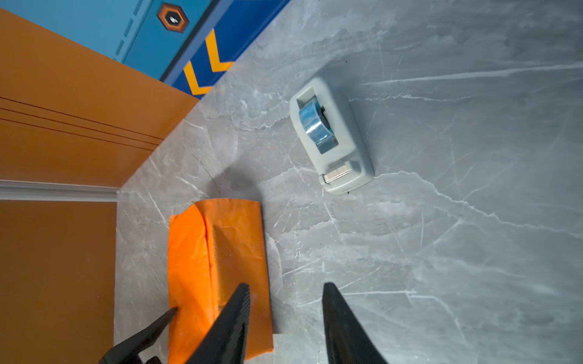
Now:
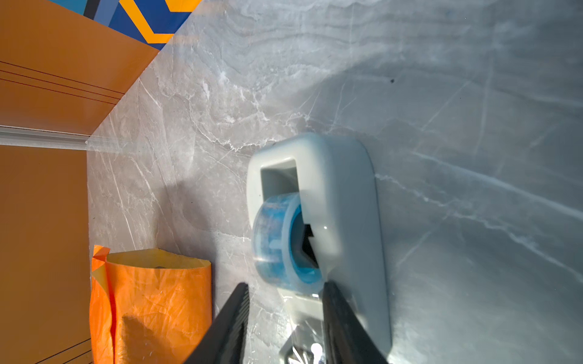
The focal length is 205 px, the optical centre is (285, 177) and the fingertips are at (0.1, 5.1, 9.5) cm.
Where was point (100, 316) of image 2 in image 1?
[191, 241]
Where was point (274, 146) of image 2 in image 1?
[301, 88]
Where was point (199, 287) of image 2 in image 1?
[255, 214]
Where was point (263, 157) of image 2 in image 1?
[296, 94]
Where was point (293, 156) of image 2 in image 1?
[311, 85]
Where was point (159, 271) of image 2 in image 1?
[231, 199]
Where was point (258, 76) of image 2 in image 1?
[279, 84]
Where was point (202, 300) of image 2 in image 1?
[257, 227]
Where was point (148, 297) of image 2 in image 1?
[226, 215]
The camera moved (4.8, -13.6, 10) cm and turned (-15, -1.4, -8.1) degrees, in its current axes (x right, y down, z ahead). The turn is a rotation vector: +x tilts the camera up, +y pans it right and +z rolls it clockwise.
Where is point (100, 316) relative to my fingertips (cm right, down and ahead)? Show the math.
Same point in image 1: (191, 241)
Lens distortion: small
With the camera's turn undone = (191, 241) rotated by (15, 1.4, 8.1) degrees = (196, 172)
Parallax in y = 172 − 316 = -144 px
Pixels from centre = 172 − 177 = -5 px
Depth = (focal length × move down − pixels from centre × move ahead) ÷ parallax = (205 × (-13.6) − (-5) × 10) ÷ (-144) = (-2788 − (-50)) ÷ (-144) = -2738 ÷ (-144) = 19.0 cm
Right of the camera ≈ -17.2 cm
Down from the camera ≈ 12.1 cm
Offset = (right, down, depth) − fingertips = (-17.2, 12.1, 19.0) − (0.1, 5.1, 9.5) = (-17.3, 7.0, 9.5) cm
Is that point where the fingertips would close? no
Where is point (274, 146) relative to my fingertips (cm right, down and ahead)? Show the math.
Same point in image 1: (301, 88)
Lens distortion: small, but non-square pixels can throw off triangulation
Depth ≈ 10.1 cm
Right of the camera = (x − centre x) × depth ÷ focal length = (274 − 285) × 10.1 ÷ 205 = -0.5 cm
Down from the camera = (y − centre y) × depth ÷ focal length = (146 − 177) × 10.1 ÷ 205 = -1.5 cm
Offset = (right, down, depth) − fingertips = (-0.5, -1.5, 10.1) − (0.1, 5.1, 9.5) = (-0.6, -6.6, 0.6) cm
Is that point where the fingertips would close? no
